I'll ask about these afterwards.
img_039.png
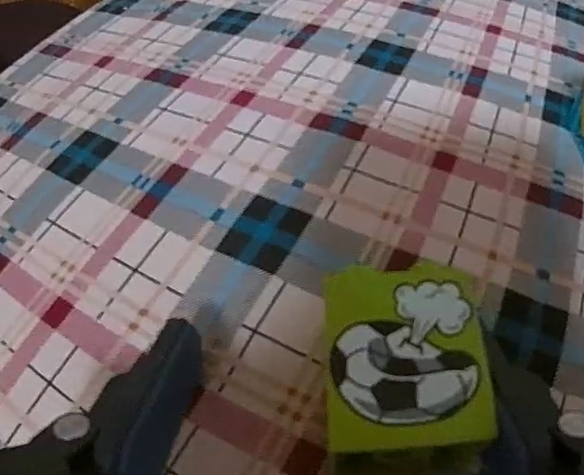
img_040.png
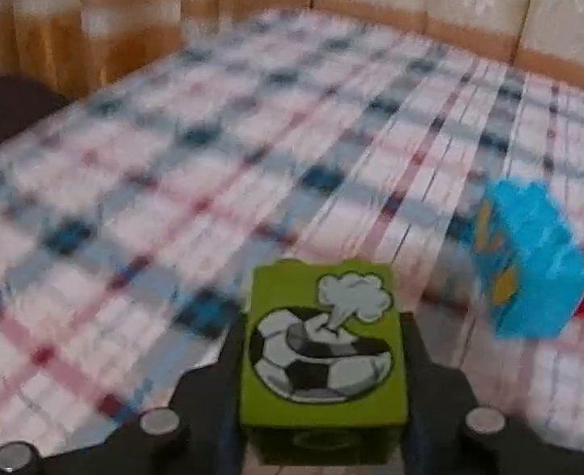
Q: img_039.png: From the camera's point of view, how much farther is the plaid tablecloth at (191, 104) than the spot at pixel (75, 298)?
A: by 53 mm
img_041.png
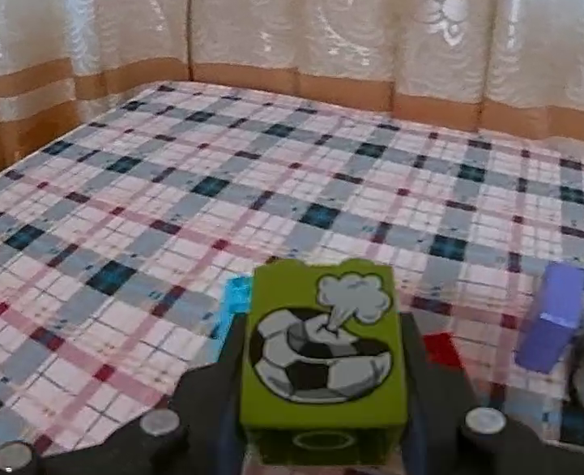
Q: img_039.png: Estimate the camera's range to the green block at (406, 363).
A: 90 mm from the camera.
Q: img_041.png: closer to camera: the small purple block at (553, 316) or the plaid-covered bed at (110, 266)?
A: the small purple block
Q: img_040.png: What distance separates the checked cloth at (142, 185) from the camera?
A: 251 mm or so.
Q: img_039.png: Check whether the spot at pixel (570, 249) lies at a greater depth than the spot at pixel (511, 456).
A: Yes
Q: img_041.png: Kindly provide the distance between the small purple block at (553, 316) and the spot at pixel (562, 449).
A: Approximately 132 mm.
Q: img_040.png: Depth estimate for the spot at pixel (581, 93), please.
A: That's 410 mm.
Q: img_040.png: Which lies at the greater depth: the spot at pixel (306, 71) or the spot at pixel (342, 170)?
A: The spot at pixel (306, 71), it's more distant.
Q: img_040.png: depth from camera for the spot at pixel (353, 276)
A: About 107 mm from the camera.
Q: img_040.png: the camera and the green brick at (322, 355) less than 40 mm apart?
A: No
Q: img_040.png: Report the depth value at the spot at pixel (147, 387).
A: Looks like 163 mm.
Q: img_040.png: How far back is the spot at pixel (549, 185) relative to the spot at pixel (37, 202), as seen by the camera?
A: Just about 47 mm.
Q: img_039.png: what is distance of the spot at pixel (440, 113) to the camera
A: 180 mm or so.
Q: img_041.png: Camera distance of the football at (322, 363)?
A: I'd estimate 93 mm.
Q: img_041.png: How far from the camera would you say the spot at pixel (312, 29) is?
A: The depth is 441 mm.
